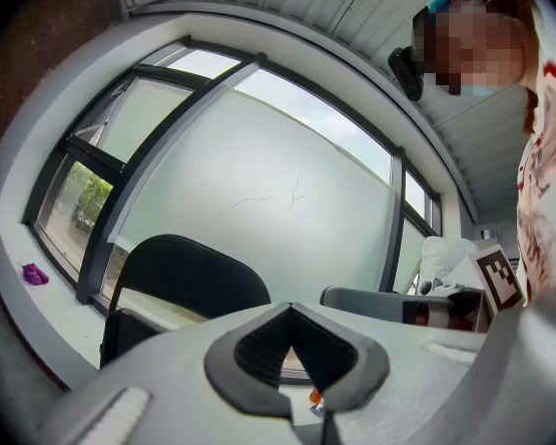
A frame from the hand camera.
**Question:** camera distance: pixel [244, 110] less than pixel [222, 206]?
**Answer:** Nope

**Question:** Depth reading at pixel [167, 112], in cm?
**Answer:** 78.0cm

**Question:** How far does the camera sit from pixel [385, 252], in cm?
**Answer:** 94.2cm

